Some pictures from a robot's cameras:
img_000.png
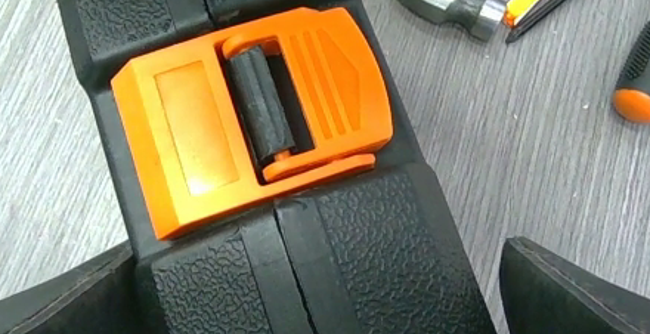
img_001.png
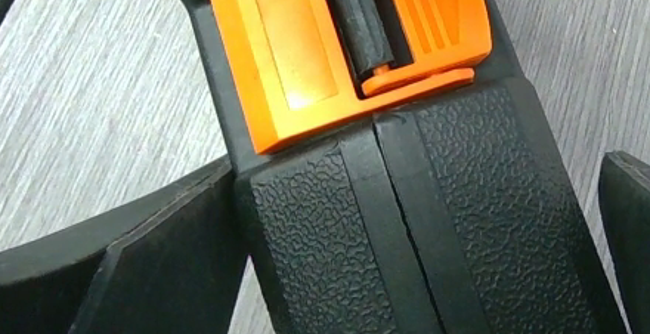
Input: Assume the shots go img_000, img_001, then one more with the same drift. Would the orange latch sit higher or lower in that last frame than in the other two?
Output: higher
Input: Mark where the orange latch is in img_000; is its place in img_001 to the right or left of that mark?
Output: right
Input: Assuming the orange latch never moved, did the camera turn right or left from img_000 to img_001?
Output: left
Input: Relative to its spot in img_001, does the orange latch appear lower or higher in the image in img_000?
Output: lower
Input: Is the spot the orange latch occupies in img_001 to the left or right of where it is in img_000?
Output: right
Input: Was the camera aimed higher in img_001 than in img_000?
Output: no
